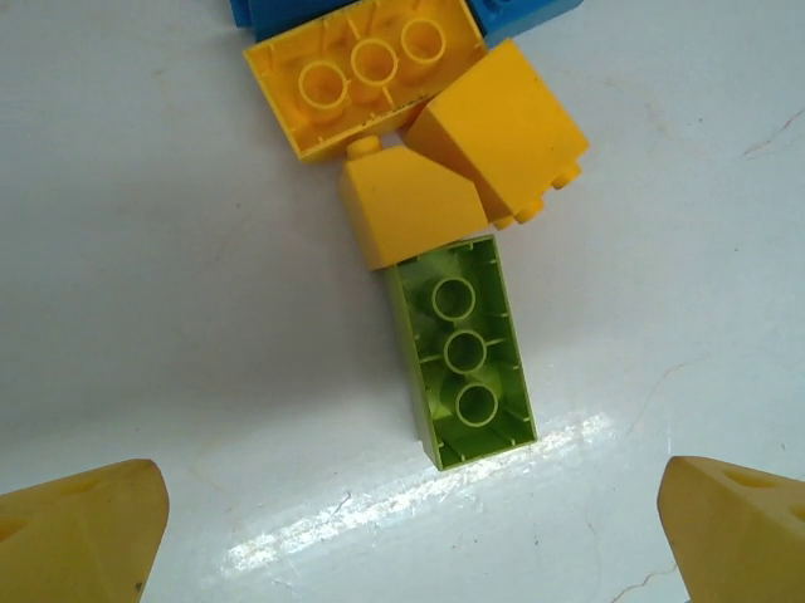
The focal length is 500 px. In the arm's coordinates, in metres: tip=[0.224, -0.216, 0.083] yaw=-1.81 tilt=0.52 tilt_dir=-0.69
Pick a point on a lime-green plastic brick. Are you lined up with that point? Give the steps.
Lime-green plastic brick: pixel (448, 289)
Where the gripper would land: (361, 413)
Offset right in the picture ≈ 0.027 m
Offset up in the picture ≈ 0.038 m
Picture right, in the arm's axes = (cos(yaw), sin(yaw)) = (cos(-1.81), sin(-1.81)) = (-0.237, -0.972)
Picture up, in the arm's axes = (-sin(yaw), cos(yaw)) = (0.972, -0.237)
Move = offset right × picture right + offset up × picture up = 0.027 × (-0.237, -0.972) + 0.038 × (0.972, -0.237) = (0.031, -0.035) m
Target = tip + move = (0.224, -0.216) + (0.031, -0.035) = (0.255, -0.251) m
Length of the move = √(0.031² + (-0.035)²) = 0.047 m
Lined up (within 0.02 m)? 0.047 ≥ 0.02, so no
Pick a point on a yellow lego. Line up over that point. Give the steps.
Yellow lego: pixel (347, 76)
Where the gripper would land: (361, 413)
Offset right in the picture ≈ -0.005 m
Offset up in the picture ≈ 0.099 m
Picture right, in the arm's axes = (cos(yaw), sin(yaw)) = (cos(-1.81), sin(-1.81)) = (-0.237, -0.972)
Picture up, in the arm's axes = (-sin(yaw), cos(yaw)) = (0.972, -0.237)
Move = offset right × picture right + offset up × picture up = -0.005 × (-0.237, -0.972) + 0.099 × (0.972, -0.237) = (0.097, -0.019) m
Target = tip + move = (0.224, -0.216) + (0.097, -0.019) = (0.321, -0.235) m
Length of the move = √(0.097² + (-0.019)²) = 0.099 m
Lined up before the move (within 0.02 m)? 0.099 ≥ 0.02, so no
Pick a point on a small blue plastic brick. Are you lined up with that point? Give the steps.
Small blue plastic brick: pixel (501, 19)
Where the gripper would land: (361, 413)
Offset right in the picture ≈ 0.042 m
Offset up in the picture ≈ 0.120 m
Picture right, in the arm's axes = (cos(yaw), sin(yaw)) = (cos(-1.81), sin(-1.81)) = (-0.237, -0.972)
Picture up, in the arm's axes = (-sin(yaw), cos(yaw)) = (0.972, -0.237)
Move = offset right × picture right + offset up × picture up = 0.042 × (-0.237, -0.972) + 0.120 × (0.972, -0.237) = (0.107, -0.069) m
Target = tip + move = (0.224, -0.216) + (0.107, -0.069) = (0.331, -0.285) m
Length of the move = √(0.107² + (-0.069)²) = 0.127 m
Lined up (within 0.02 m)? 0.127 ≥ 0.02, so no
